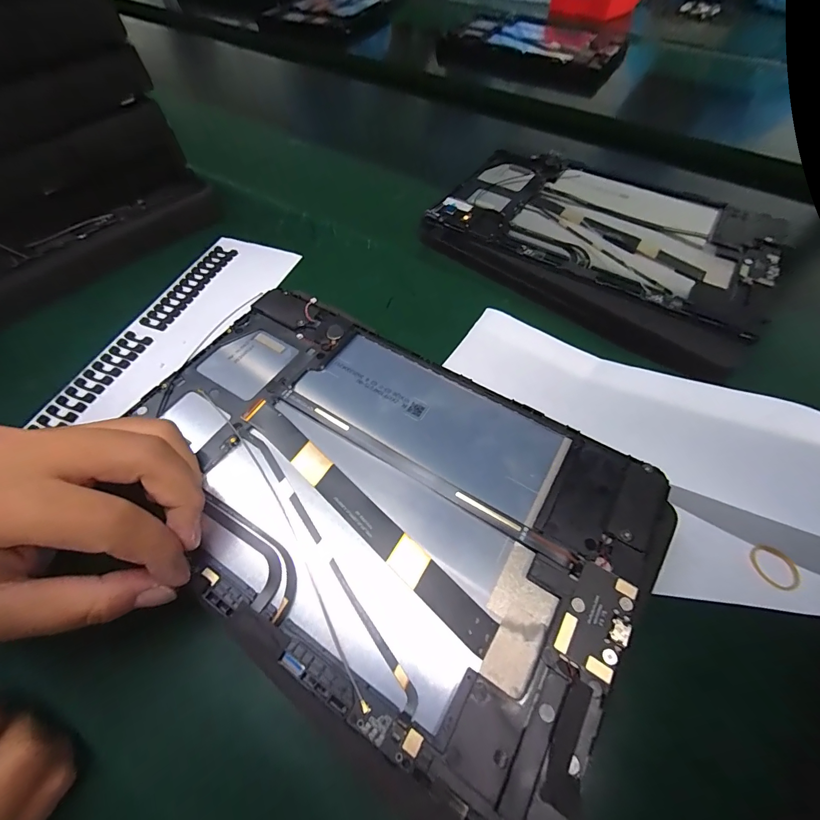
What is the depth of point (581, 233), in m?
0.291
